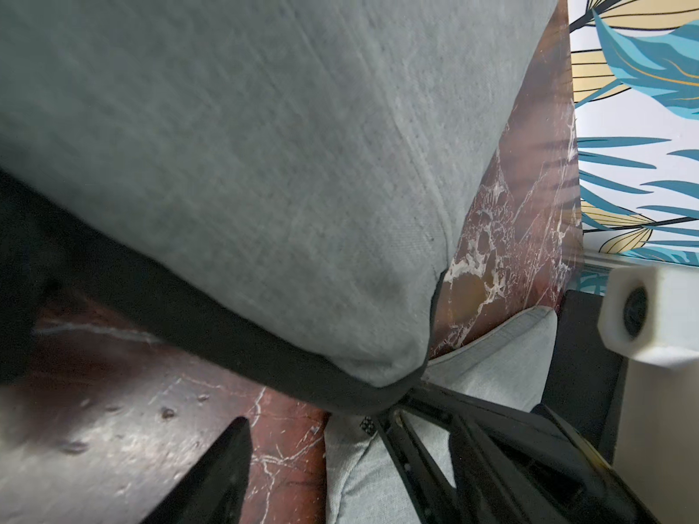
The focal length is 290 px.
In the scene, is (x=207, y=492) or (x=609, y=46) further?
(x=609, y=46)

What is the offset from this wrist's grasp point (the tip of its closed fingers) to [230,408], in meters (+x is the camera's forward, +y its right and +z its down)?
(0.029, -0.051, 0.008)

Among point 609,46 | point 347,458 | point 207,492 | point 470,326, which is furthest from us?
point 609,46

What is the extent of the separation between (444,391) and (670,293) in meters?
0.08

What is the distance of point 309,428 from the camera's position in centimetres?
16.0

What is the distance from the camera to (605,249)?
2.166 feet

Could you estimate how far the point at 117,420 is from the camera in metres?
0.10

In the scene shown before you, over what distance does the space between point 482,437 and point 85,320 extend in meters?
0.12

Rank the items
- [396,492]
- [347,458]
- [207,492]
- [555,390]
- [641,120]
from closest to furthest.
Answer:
[207,492] → [347,458] → [396,492] → [641,120] → [555,390]

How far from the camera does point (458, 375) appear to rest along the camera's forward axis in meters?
0.21

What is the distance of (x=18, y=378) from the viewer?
78 mm

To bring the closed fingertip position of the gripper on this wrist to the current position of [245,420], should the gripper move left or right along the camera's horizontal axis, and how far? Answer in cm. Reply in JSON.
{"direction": "left", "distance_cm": 3.3}

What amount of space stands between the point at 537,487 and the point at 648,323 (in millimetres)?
63

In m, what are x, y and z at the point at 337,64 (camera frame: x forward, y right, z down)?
(0.085, -0.003, -0.054)

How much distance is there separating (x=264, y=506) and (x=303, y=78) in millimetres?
179

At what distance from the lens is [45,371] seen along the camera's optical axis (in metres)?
0.08

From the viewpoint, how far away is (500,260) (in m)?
0.30

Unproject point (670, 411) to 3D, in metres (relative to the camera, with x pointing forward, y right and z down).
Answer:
(0.098, 0.107, 0.047)

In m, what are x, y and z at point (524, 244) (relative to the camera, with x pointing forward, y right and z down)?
(0.351, 0.210, -0.019)

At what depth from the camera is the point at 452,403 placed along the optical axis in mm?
121

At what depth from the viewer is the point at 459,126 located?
12.8 cm

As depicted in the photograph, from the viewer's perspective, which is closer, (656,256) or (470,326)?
(470,326)

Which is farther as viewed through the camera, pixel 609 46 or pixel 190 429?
pixel 609 46

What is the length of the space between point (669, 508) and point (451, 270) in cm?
15.8

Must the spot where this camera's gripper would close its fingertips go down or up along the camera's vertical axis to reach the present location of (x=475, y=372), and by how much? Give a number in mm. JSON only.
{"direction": "down", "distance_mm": 30}

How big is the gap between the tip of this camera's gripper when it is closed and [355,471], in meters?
0.07
